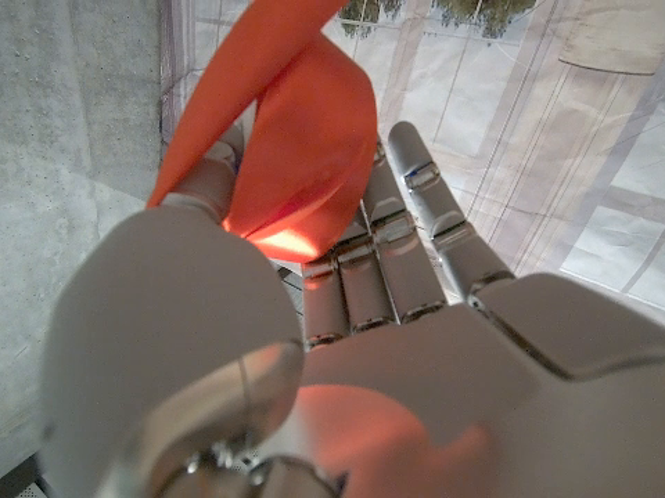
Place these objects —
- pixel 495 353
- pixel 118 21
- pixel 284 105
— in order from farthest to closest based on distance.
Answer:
1. pixel 118 21
2. pixel 284 105
3. pixel 495 353

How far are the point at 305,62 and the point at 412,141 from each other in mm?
62

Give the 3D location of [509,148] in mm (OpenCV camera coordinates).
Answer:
(290, -152, 535)

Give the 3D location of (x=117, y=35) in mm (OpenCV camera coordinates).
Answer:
(-541, -492, 748)

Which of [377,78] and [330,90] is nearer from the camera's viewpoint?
[330,90]

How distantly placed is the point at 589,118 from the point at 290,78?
56.5 centimetres

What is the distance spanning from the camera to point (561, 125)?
0.50 metres

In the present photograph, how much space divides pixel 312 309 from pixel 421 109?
1.808ft

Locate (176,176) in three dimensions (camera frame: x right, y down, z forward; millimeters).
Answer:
(-42, -18, 80)

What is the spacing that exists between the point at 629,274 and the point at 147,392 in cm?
67.6

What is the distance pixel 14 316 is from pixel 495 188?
1148 mm

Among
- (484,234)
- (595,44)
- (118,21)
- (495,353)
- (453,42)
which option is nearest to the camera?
(495,353)

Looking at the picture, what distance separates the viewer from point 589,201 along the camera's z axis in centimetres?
50.8

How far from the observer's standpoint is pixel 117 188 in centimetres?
87.8

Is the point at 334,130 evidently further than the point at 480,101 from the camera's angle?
No

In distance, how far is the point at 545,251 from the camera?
553 mm

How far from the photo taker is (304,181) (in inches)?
3.91

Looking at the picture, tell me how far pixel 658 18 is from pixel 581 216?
9.51 inches

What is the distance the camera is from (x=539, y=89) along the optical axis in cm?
50.0

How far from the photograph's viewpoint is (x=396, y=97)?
59.0 cm

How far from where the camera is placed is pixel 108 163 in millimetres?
833

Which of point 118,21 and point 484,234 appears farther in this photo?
point 118,21

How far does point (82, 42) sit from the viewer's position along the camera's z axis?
0.69m
